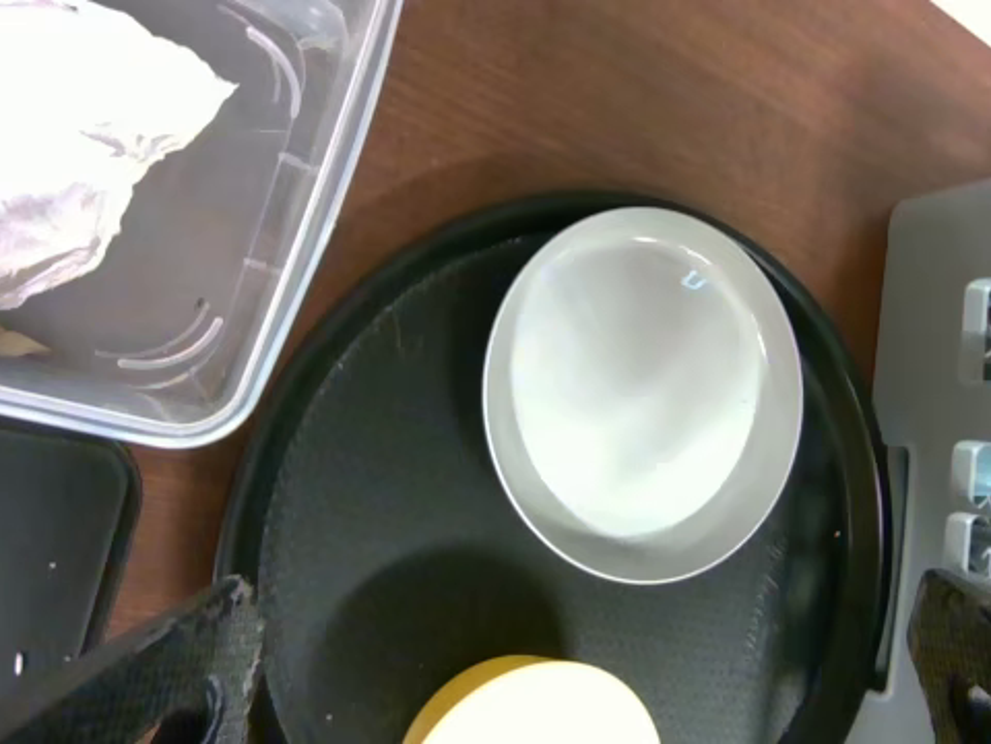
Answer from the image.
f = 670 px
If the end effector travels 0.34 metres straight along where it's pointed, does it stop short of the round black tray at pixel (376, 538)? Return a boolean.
False
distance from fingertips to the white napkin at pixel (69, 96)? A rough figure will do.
It measures 10 inches.
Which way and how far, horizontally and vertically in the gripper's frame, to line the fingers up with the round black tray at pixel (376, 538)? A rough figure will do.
It's 4 inches to the left and 5 inches down in the gripper's frame.
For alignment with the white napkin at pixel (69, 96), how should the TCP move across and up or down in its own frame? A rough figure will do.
The in-plane displacement from the gripper axis to the white napkin at pixel (69, 96) amounts to 7 inches to the left and 2 inches up.
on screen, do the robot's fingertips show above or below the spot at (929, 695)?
The robot's fingertips appear above the spot at (929, 695) in the photo.
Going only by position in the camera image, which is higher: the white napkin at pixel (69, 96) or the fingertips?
The white napkin at pixel (69, 96) is higher in the camera image.
